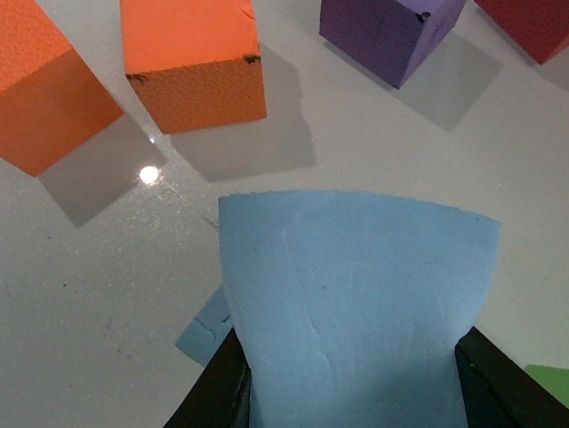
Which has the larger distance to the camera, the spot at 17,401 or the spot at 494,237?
The spot at 17,401.
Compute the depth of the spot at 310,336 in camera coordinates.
About 7.9cm.
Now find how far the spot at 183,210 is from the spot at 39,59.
About 9.5cm.
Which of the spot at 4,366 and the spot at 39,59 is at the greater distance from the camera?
The spot at 4,366.
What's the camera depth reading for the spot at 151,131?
About 25.0cm.
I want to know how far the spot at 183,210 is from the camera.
About 23.7cm.
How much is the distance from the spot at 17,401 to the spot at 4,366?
About 1.8cm.
